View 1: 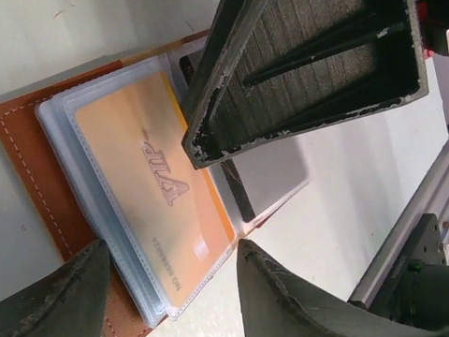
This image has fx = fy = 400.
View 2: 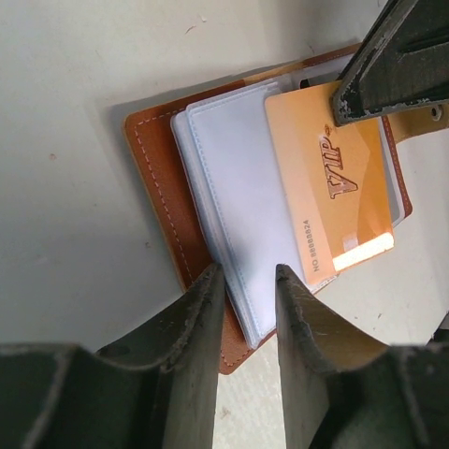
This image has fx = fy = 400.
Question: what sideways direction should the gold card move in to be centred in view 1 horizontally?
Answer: right

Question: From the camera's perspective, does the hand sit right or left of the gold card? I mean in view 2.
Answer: left

